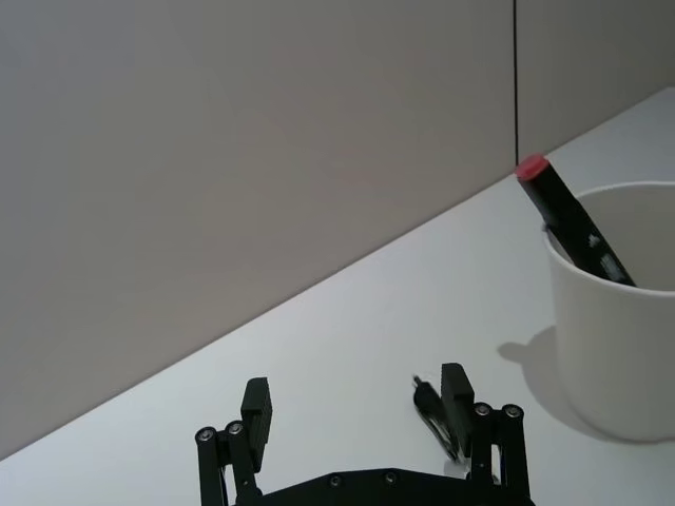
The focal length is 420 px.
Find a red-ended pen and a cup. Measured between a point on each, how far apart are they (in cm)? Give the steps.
Red-ended pen: at (567, 220), depth: about 19.6 cm
Cup: at (615, 329), depth: about 18.3 cm
Difference in the image plane: about 5.1 cm
Depth difference = 19.6 - 18.3 = 1.3 cm
Straight-line distance = sqrt(difference in the image plane^2 + depth difference^2) = sqrt(5.1^2 + 1.3^2) = 5.3 cm
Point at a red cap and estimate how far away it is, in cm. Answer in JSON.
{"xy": [531, 168], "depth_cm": 18.8}
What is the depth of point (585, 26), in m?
0.46
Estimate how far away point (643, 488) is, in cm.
21.8
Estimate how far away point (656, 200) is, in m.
0.22
